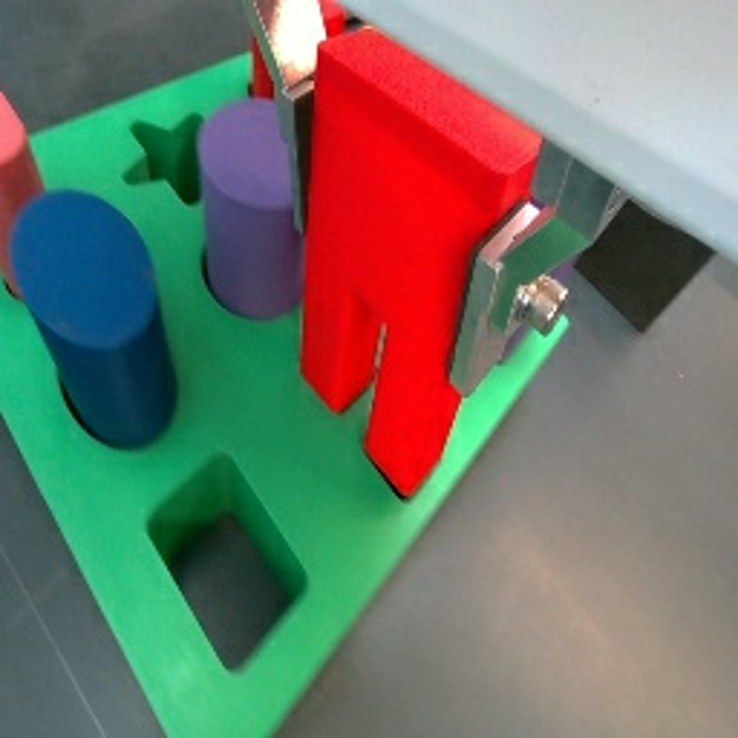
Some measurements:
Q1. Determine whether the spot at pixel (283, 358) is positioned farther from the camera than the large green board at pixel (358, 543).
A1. Yes

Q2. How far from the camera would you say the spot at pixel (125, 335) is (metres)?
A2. Around 0.132 metres

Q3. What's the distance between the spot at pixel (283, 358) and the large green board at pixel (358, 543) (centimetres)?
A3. Around 6.8 centimetres

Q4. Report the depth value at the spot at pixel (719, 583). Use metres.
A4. Around 0.254 metres

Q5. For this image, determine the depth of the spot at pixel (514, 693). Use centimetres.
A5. Around 20.7 centimetres

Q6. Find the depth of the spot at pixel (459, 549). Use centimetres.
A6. Around 23.1 centimetres

